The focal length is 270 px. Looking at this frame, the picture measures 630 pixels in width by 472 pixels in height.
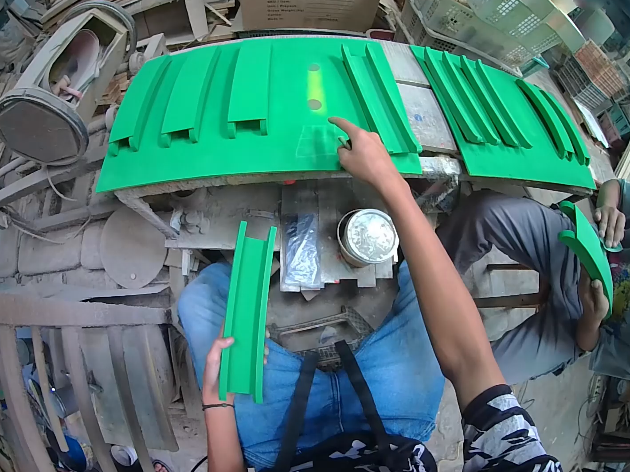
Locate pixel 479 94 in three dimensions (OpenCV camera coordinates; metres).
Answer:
(0.398, -0.348, 0.507)

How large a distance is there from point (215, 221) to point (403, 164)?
20.02 inches

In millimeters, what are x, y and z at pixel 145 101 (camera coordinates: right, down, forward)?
(-337, -279, 425)

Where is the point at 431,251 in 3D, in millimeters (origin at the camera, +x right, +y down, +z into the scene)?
(134, 17, 293)

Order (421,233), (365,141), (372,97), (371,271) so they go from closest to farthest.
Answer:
(421,233), (365,141), (372,97), (371,271)

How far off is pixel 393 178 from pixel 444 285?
0.143 m

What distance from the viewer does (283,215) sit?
28.36 inches

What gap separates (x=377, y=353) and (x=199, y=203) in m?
0.597

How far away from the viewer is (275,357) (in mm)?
441

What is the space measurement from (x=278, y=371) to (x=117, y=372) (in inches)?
13.99

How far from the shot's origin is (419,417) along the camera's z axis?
384mm

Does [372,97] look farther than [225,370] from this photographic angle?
Yes

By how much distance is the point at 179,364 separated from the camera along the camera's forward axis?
0.771m

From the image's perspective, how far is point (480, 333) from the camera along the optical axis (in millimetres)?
247

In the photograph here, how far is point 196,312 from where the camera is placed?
0.457 m

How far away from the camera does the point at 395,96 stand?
46.9 cm

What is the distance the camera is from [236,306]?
42.8cm

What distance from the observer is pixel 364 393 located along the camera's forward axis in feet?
1.289

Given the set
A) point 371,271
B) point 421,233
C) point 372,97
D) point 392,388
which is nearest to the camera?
point 421,233

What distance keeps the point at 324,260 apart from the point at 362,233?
0.140m

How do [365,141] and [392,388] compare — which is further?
[392,388]

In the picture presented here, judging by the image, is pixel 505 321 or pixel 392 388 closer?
pixel 392 388

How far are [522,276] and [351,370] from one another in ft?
3.757
